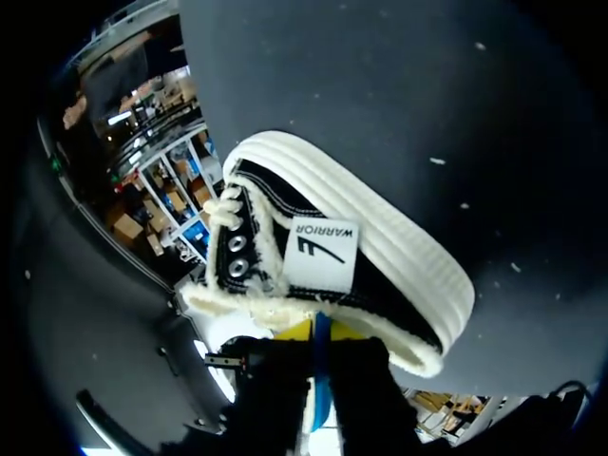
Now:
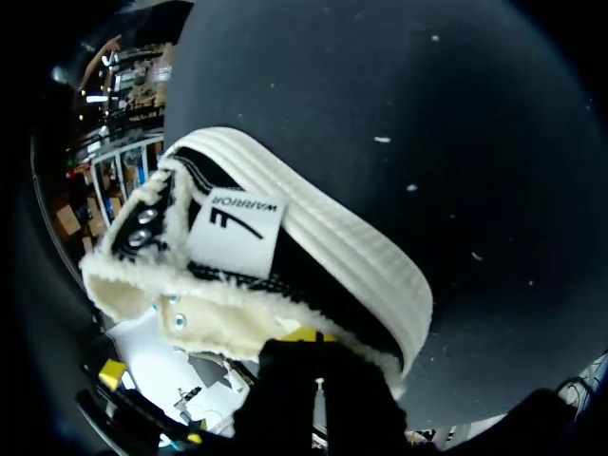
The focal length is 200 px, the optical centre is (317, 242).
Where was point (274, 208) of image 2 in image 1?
[350, 233]
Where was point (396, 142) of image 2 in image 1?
[450, 164]
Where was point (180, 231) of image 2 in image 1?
[274, 259]
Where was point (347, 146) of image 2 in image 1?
[406, 162]
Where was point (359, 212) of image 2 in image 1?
[421, 219]
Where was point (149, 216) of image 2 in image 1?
[239, 243]
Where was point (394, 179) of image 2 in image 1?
[450, 197]
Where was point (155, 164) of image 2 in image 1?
[207, 150]
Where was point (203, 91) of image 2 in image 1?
[242, 96]
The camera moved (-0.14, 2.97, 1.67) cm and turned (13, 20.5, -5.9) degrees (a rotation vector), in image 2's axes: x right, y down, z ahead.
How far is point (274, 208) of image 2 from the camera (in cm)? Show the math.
Same point in image 1: (350, 233)
Lens distortion: small
Without the rotation = (350, 233) rotated by (-13, -20.5, 5.9) degrees = (276, 279)
Parallax in y = 279 − 208 = 71 px
Pixels from centre = 279 − 242 = 37 px
Depth = (focal length × move down − pixels from centre × move ahead) ÷ parallax = (200 × 2.97 − 37 × 1.67) ÷ 71 = (594 − 61.79) ÷ 71 = 532.21 ÷ 71 = 7.5 cm
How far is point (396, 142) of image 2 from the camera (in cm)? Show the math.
Same point in image 1: (450, 164)
Lens distortion: too large to triangulate
Estimated depth ≈ 6.9 cm
